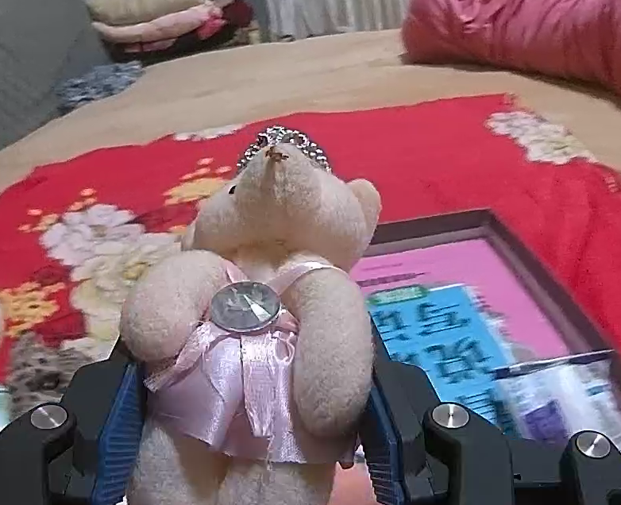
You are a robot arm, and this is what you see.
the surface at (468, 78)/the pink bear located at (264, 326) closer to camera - The pink bear located at (264, 326)
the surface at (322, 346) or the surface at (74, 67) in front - The surface at (322, 346)
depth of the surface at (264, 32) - 264.1 centimeters
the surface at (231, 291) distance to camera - 10.9 centimeters
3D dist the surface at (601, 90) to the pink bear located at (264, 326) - 101.0 centimeters
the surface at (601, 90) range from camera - 83.5 centimeters
